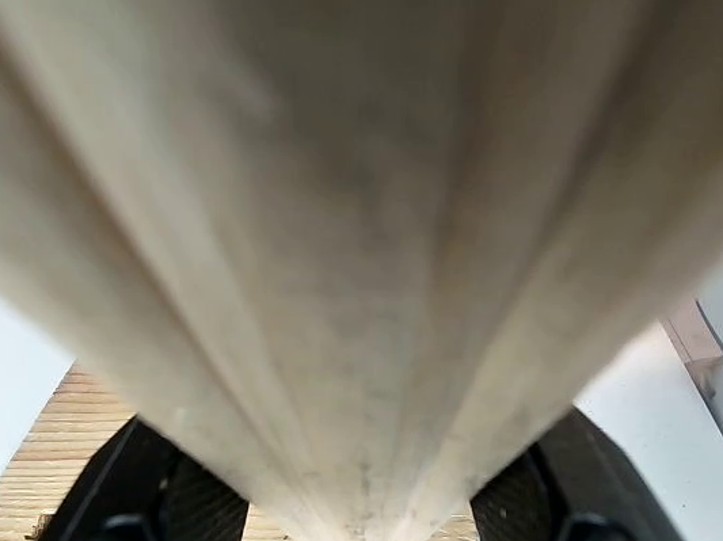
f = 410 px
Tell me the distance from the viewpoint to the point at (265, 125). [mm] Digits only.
44
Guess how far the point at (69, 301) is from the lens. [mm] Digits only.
60
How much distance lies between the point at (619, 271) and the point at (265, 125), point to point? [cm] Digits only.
4.8
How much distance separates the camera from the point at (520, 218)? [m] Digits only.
0.048
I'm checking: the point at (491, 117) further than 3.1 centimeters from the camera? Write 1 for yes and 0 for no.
1
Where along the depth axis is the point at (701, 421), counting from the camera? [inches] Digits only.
9.4
